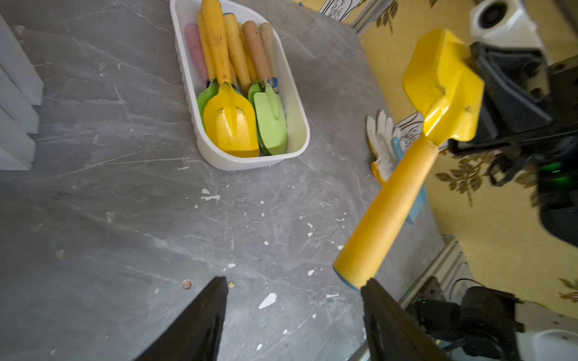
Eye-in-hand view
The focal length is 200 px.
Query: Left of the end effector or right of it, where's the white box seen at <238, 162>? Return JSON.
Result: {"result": "left"}
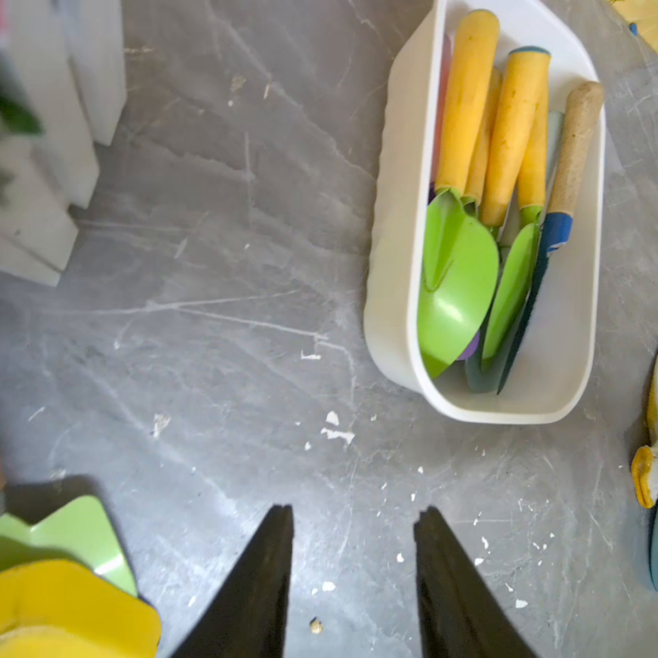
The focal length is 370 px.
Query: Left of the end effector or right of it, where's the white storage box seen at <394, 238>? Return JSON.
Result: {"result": "right"}
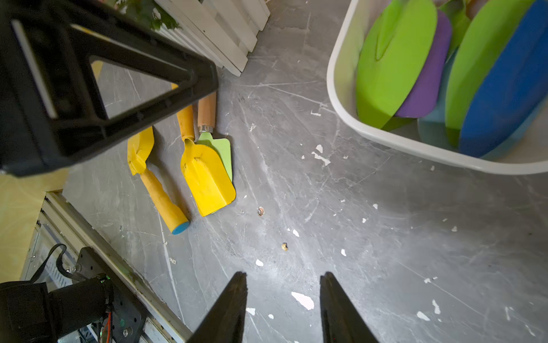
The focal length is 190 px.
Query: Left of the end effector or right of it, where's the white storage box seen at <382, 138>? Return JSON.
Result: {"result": "right"}
